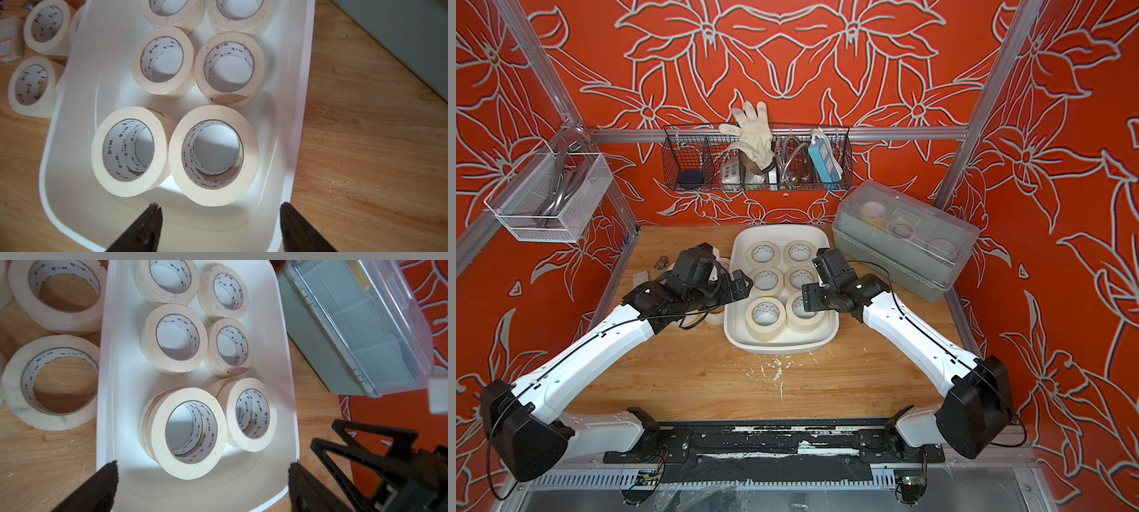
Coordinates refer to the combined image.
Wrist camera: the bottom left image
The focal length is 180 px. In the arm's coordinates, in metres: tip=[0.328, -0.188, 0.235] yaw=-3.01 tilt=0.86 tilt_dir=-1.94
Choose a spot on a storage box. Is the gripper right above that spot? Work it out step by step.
Storage box: pixel (121, 382)
Spot straight below the gripper: (135, 438)
Error right in the image: about -0.028 m
Error up in the image: about 0.079 m
Image right, in the arm's axes = (cos(yaw), sin(yaw)) = (cos(-3.01), sin(-3.01)) = (-0.991, -0.131)
Image up, in the arm's axes = (-sin(yaw), cos(yaw)) = (0.131, -0.991)
Move = error right * image right + error up * image up = -0.028 * (-0.991, -0.131) + 0.079 * (0.131, -0.991) = (0.038, -0.075) m
Target = tip + move = (0.328, -0.188) + (0.038, -0.075) = (0.366, -0.263) m
Length of the move = sqrt(0.038^2 + (-0.075)^2) = 0.084 m
Lined up (within 0.02 m)? 0.084 >= 0.02, so no
